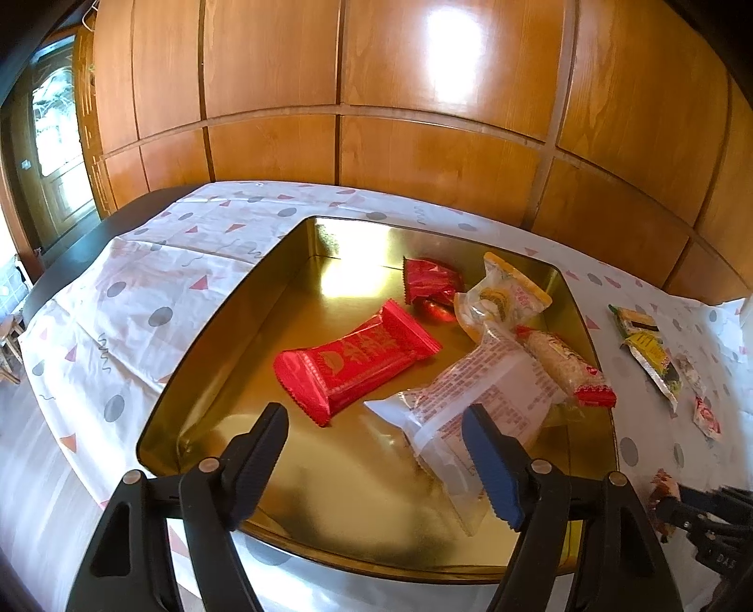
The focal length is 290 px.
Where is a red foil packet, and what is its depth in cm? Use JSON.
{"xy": [325, 377], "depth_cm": 18.8}
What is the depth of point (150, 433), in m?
0.123
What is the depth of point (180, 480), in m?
0.060
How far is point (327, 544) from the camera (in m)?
0.134
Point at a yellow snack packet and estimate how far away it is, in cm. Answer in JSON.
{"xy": [506, 298], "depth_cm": 24.2}
